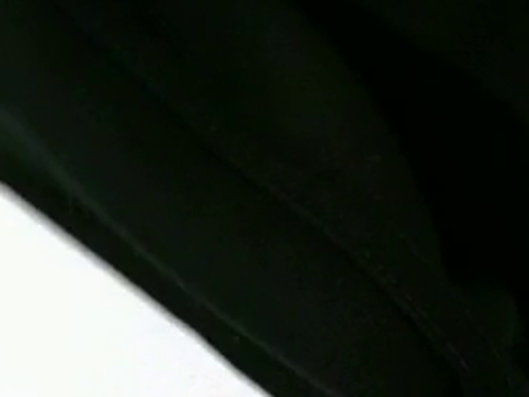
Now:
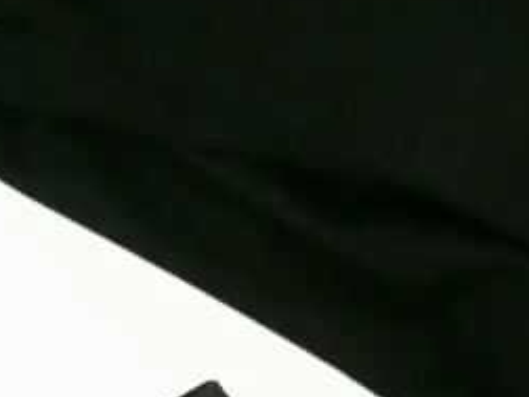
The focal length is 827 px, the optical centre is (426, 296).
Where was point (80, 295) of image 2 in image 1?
[32, 241]
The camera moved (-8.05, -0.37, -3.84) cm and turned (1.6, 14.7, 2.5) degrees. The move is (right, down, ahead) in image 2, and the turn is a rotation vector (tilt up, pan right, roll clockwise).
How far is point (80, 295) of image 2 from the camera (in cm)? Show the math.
In image 1: (32, 241)
Lens distortion: small
Corrected for the turn = (32, 241) rotated by (-1.6, -14.7, -2.5) degrees = (-273, 282)
Shift in x = -273 - 80 = -353 px
Pixels from centre = -273 - 426 = -699 px
Depth = (focal length · move right - pixels from centre · move ahead) / shift = (827 · (-8.05) - (-699) · (-3.84)) / (-353) = (-6657.35 - 2684.16) / (-353) = -9341.51 / (-353) = 26.5 cm
